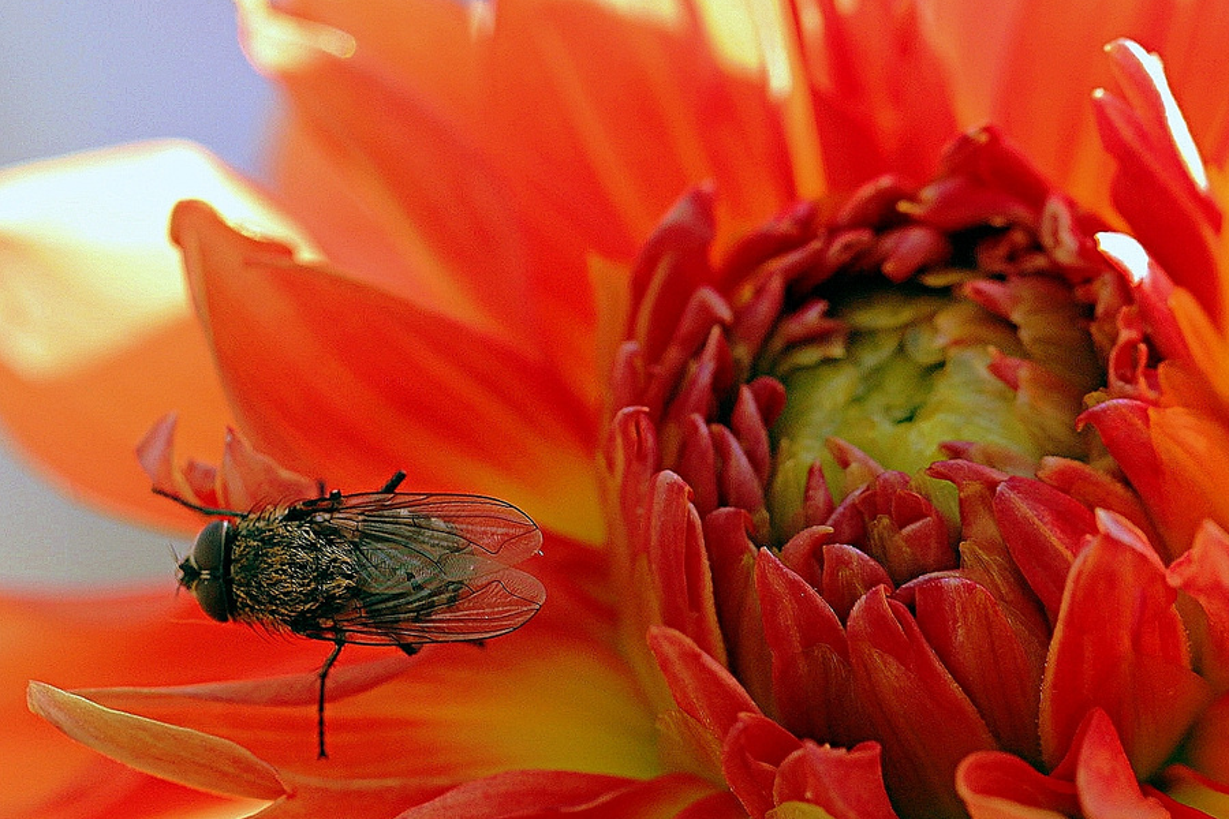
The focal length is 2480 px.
Taking 1.4 inches as the threshold, is the spot at pixel (381, 324) beyond it from the camera? Yes or no?
Yes.
I want to know how far the inner petal cluster seen at (884, 481) is from the orange petal seen at (410, 718).
0.5 inches.
what depth is the green flower bud center seen at (927, 381) at
2.6 inches.
What distance is the orange petal seen at (410, 718) from the camera at?
2.6 inches.
